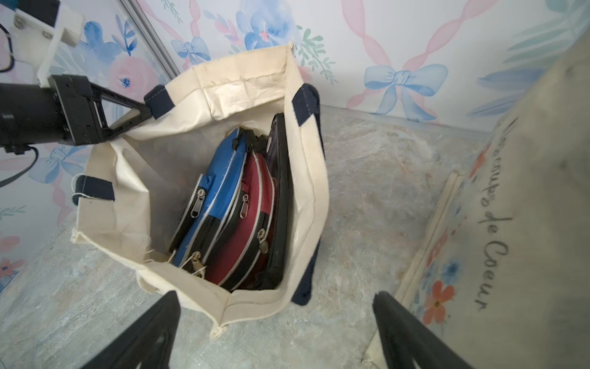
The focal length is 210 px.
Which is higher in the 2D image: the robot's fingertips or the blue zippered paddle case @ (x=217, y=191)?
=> The blue zippered paddle case @ (x=217, y=191).
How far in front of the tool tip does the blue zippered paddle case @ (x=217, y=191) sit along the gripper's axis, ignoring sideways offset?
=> About 19.6 cm.
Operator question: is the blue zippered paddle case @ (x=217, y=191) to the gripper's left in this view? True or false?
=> True.
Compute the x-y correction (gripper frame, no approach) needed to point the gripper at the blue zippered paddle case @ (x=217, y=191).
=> Left by 9.5 cm, down by 5.2 cm.
